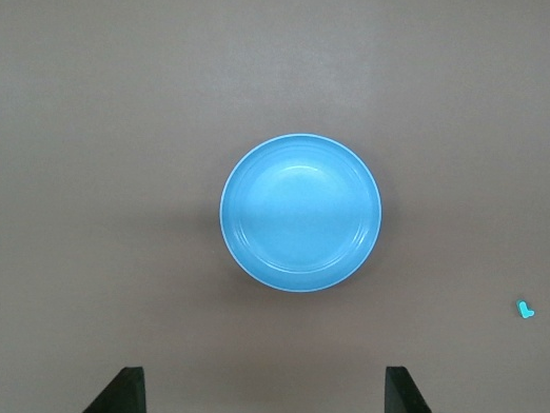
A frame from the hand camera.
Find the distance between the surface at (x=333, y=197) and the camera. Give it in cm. 51.5cm
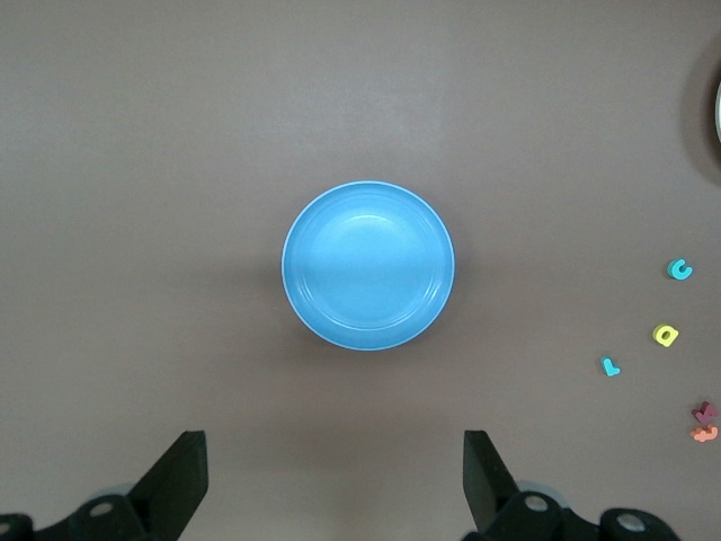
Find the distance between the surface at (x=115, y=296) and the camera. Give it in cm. 52.6cm
